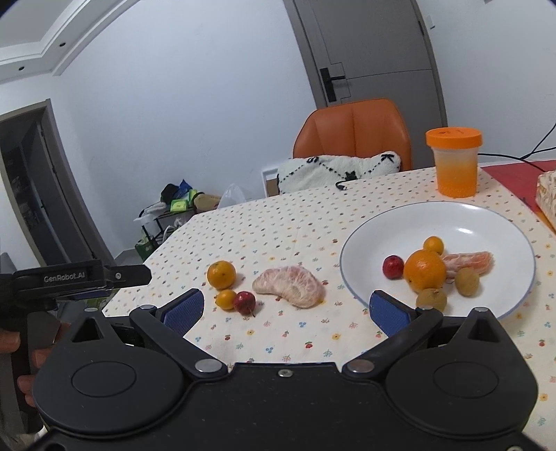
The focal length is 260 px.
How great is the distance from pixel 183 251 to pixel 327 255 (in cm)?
29.1

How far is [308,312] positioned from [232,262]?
0.573ft

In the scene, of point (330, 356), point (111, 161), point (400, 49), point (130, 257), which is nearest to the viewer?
point (330, 356)

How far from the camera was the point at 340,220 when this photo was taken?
412 mm

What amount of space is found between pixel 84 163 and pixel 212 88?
5.445 ft

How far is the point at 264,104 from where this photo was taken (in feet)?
5.283

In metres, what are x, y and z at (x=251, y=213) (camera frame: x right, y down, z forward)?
(-0.073, -0.035, 0.551)

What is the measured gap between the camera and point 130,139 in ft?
6.099

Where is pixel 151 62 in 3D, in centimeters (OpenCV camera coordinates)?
(-104.7, -131.0, 151.5)

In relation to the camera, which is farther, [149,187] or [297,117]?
[149,187]

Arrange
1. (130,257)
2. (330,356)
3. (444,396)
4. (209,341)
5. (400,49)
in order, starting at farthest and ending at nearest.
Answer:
(130,257) > (400,49) > (209,341) > (330,356) > (444,396)

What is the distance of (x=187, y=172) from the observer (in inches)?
76.18

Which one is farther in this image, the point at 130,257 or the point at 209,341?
the point at 130,257

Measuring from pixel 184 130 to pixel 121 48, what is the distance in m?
1.044

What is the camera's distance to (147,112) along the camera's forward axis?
172.9 cm

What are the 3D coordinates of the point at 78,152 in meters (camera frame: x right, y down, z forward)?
(-2.151, -0.802, 1.977)

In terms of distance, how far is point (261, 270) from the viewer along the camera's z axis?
349mm

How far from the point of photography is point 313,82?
1.482 m

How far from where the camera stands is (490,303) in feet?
0.553

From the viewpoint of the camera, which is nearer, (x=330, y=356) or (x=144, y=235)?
(x=330, y=356)

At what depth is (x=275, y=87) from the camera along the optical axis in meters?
1.545

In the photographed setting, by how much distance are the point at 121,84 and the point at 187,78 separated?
69.2 centimetres

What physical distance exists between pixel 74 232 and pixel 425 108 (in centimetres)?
344.3
